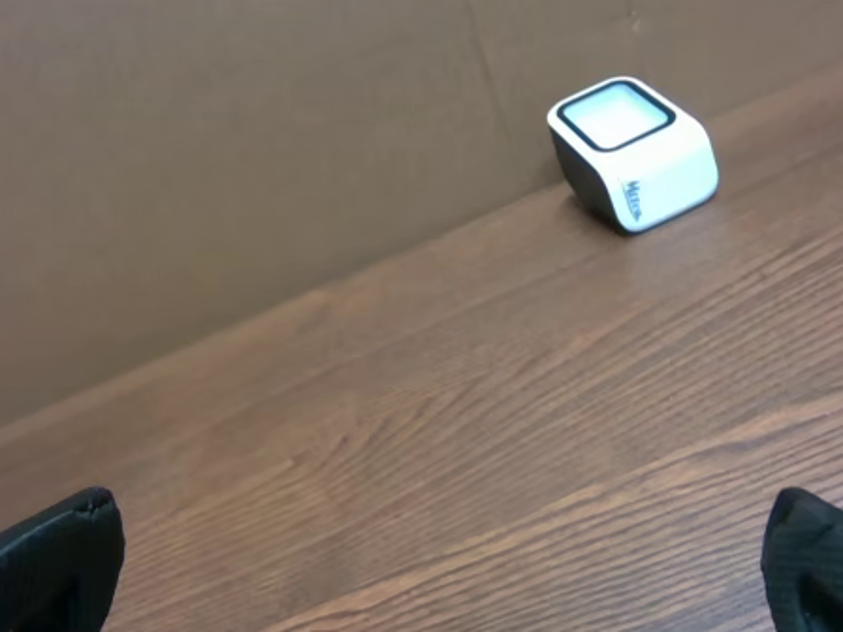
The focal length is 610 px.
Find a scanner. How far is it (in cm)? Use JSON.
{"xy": [633, 151], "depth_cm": 46.6}
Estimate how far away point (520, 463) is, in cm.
33.0
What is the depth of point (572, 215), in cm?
55.4
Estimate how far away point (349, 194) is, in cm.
61.4
